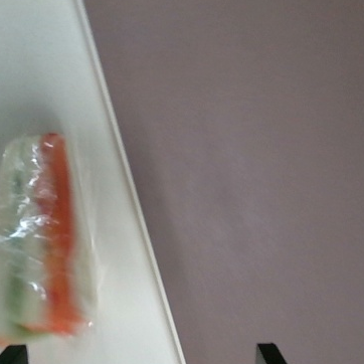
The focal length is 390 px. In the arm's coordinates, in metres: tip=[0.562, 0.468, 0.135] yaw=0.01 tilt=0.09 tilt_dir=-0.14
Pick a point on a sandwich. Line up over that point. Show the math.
Sandwich: pixel (39, 241)
Going straight down, the gripper lands at: (141, 259)
Gap right in the picture ≈ -0.065 m
Gap up in the picture ≈ 0.024 m
Picture right, in the arm's axes = (cos(yaw), sin(yaw)) = (cos(0.01), sin(0.01)) = (1.000, 0.010)
Picture up, in the arm's axes = (-sin(yaw), cos(yaw)) = (-0.010, 1.000)
Move = gap right * picture right + gap up * picture up = -0.065 * (1.000, 0.010) + 0.024 * (-0.010, 1.000) = (-0.065, 0.023) m
New position = tip + move = (0.562, 0.468) + (-0.065, 0.023) = (0.497, 0.491) m
Length of the move = sqrt((-0.065)^2 + 0.023^2) = 0.069 m
Lined up before the move (within 0.02 m)? 0.069 >= 0.02, so no
